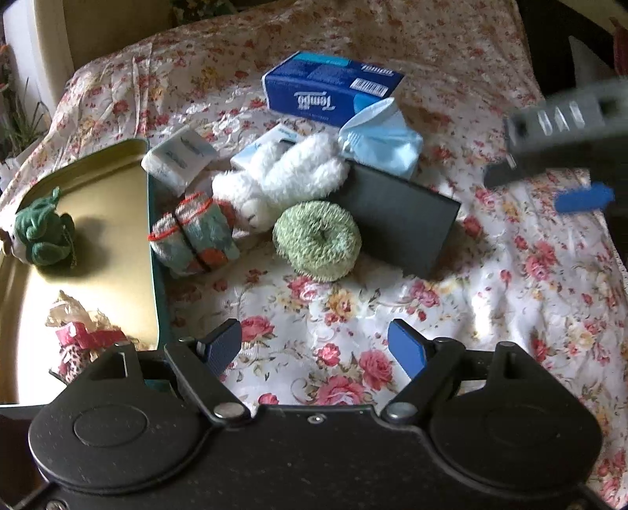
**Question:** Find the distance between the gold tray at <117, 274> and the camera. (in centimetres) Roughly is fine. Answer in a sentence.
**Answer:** Measured from the camera, the gold tray at <117, 274> is 21 centimetres away.

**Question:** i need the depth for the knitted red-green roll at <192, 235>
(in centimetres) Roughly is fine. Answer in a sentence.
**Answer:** The knitted red-green roll at <192, 235> lies at roughly 20 centimetres from the camera.

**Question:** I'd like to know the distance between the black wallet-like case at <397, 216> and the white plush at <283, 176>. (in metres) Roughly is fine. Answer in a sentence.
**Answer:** Measured in 3D, the distance from the black wallet-like case at <397, 216> to the white plush at <283, 176> is 0.09 metres.

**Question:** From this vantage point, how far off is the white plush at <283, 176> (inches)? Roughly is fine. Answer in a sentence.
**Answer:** The white plush at <283, 176> appears at a camera distance of 9 inches.

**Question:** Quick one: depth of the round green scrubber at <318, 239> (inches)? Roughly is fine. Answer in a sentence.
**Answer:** The round green scrubber at <318, 239> appears at a camera distance of 8 inches.

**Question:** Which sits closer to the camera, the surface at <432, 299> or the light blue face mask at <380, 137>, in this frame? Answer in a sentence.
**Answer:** Between the surface at <432, 299> and the light blue face mask at <380, 137>, the lens is nearest to the surface at <432, 299>.

